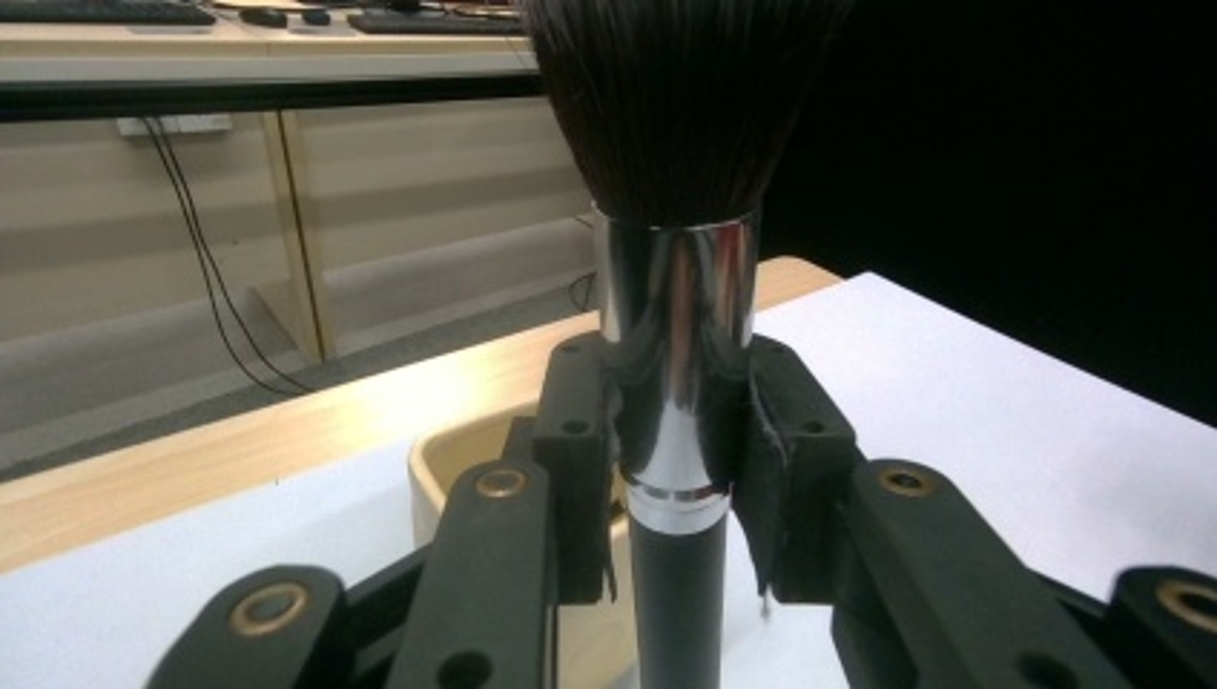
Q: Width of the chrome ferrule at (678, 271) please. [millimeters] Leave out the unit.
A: 18
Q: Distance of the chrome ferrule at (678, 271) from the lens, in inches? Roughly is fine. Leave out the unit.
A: 3
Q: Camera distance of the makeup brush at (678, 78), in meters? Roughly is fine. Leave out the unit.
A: 0.06
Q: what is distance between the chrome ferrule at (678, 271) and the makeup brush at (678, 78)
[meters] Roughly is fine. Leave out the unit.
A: 0.02
